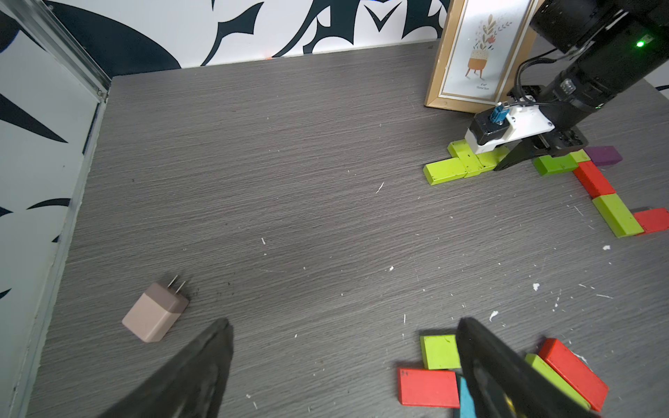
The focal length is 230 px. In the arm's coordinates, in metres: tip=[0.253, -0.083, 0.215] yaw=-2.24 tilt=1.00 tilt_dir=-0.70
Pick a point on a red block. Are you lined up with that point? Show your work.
Red block: at (428, 388)
Where the gripper would land if lowered straight down: (334, 342)
Error right in the picture ≈ 0.096 m
Error up in the picture ≈ -0.040 m
Picture right, in the arm's axes = (cos(yaw), sin(yaw)) = (cos(-2.24), sin(-2.24)) = (-0.620, -0.784)
Picture up, in the arm's axes = (-sin(yaw), cos(yaw)) = (0.784, -0.620)
Move = error right * picture right + error up * picture up = 0.096 * (-0.620, -0.784) + (-0.040) * (0.784, -0.620) = (-0.091, -0.050) m
New position = tip + move = (0.253, -0.083) + (-0.091, -0.050) = (0.162, -0.133) m
Distance to move = sqrt((-0.091)^2 + (-0.050)^2) = 0.104 m
Lined up (within 0.02 m)? 0.104 >= 0.02, so no
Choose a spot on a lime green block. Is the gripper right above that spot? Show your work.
Lime green block: at (440, 354)
Where the gripper would land if lowered straight down: (334, 342)
Error right in the picture ≈ 0.114 m
Error up in the picture ≈ -0.012 m
Picture right, in the arm's axes = (cos(yaw), sin(yaw)) = (cos(-2.24), sin(-2.24)) = (-0.620, -0.784)
Picture up, in the arm's axes = (-sin(yaw), cos(yaw)) = (0.784, -0.620)
Move = error right * picture right + error up * picture up = 0.114 * (-0.620, -0.784) + (-0.012) * (0.784, -0.620) = (-0.080, -0.082) m
New position = tip + move = (0.253, -0.083) + (-0.080, -0.082) = (0.173, -0.165) m
Distance to move = sqrt((-0.080)^2 + (-0.082)^2) = 0.115 m
Lined up (within 0.02 m)? 0.115 >= 0.02, so no
